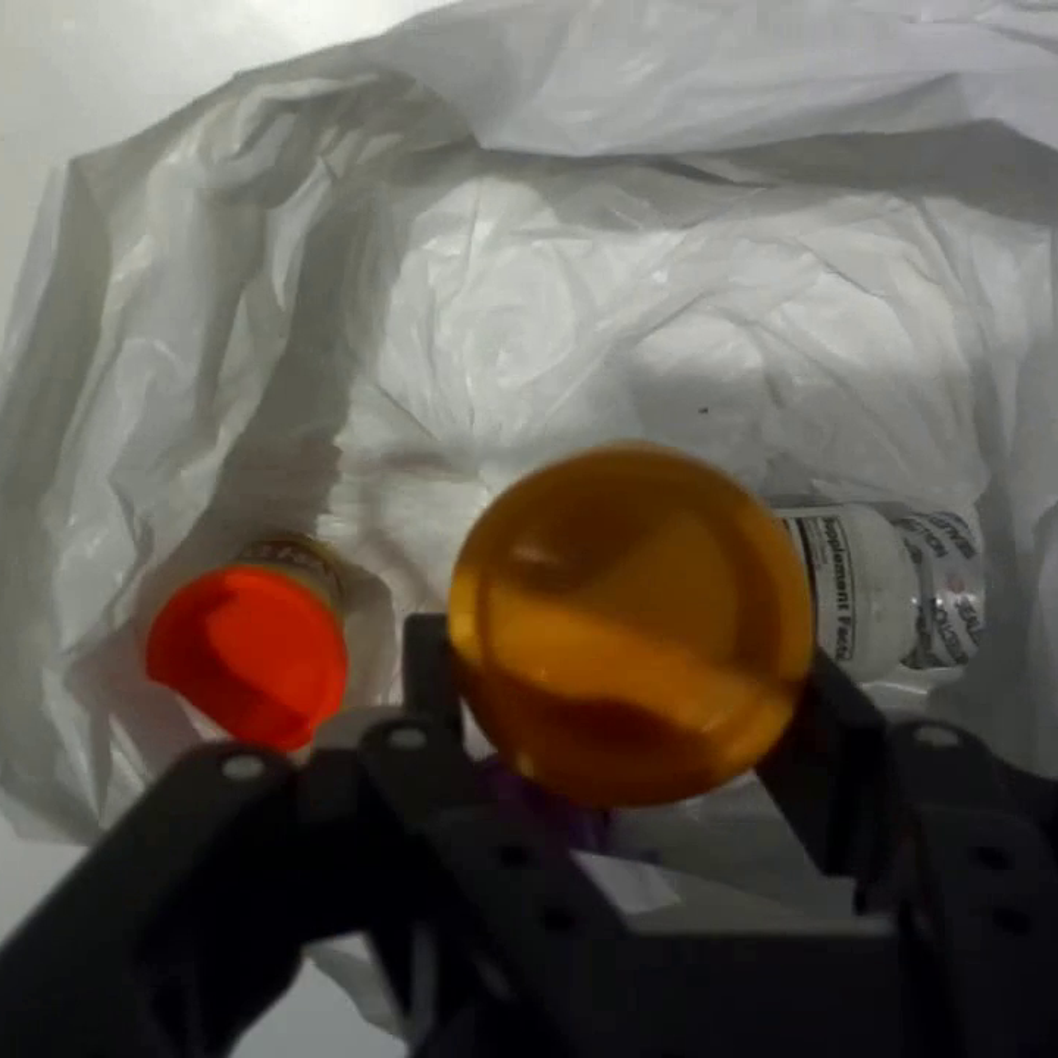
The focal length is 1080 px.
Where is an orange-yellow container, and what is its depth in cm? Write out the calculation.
Position in the image: (629, 589)
Edges: (590, 452), (674, 800)
Span in pixels = sqrt((674 - 590)^2 + (800 - 452)^2) = 358 px
Actual span ≈ 5.1 cm
Distance from the camera = focal length * actual span / span in pixels = 1080 * 5.1 / 358 = 15.4 cm
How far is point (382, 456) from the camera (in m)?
0.30
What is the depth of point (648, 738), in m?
0.15
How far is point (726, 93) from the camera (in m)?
0.20
